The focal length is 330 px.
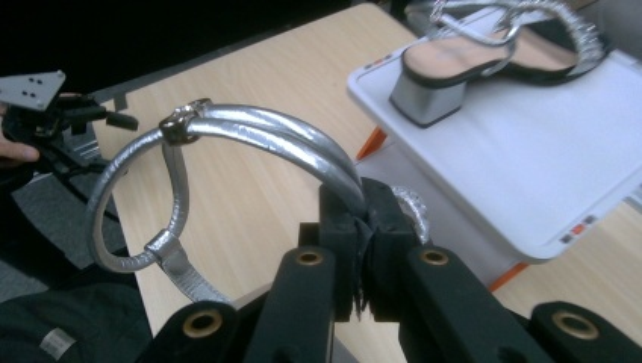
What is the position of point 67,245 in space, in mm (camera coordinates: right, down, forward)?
(-915, 234, 1181)

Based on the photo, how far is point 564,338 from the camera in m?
0.051

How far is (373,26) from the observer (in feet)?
2.139

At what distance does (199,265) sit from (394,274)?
0.389m

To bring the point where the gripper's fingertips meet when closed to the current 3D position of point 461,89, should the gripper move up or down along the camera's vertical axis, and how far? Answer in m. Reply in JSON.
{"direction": "up", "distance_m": 0.086}

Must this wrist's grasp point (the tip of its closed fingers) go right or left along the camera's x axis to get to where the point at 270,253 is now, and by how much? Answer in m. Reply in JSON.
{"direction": "left", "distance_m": 0.073}

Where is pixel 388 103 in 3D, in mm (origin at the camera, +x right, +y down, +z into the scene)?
(64, -73, 309)

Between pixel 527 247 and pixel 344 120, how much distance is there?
0.346 meters

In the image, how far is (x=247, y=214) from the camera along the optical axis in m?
0.451

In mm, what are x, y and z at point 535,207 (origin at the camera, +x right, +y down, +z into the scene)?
(164, 20, 249)

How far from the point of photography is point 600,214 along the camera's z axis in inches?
9.52

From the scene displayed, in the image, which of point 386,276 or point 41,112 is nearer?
point 386,276

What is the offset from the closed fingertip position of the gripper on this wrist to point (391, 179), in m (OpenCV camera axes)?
(0.089, -0.009, 0.342)

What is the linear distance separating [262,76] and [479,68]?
41.0 centimetres

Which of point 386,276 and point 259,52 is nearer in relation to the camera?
point 386,276

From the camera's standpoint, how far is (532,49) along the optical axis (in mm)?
328

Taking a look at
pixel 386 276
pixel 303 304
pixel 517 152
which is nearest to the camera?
pixel 303 304

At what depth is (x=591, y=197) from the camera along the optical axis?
9.90 inches

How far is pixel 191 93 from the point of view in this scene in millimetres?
579

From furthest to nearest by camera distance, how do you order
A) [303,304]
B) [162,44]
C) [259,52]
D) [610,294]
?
[162,44], [259,52], [610,294], [303,304]

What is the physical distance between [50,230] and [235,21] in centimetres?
105.2

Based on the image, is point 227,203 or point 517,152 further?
point 227,203

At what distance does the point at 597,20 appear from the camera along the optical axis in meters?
1.539

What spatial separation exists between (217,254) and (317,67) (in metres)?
0.371

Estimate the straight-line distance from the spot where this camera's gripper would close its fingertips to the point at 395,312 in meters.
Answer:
0.042

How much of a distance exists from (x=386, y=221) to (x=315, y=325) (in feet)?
0.120

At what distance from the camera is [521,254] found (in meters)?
0.233
